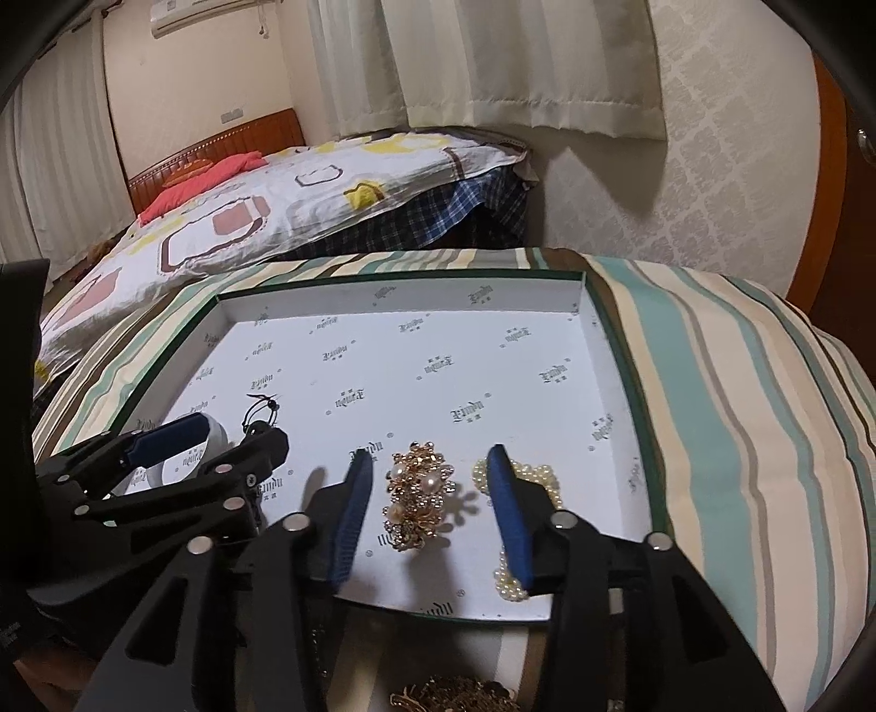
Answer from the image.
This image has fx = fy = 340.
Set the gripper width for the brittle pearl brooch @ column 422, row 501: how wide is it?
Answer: 2.7 cm
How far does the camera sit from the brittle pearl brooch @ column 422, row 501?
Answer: 13.9 cm
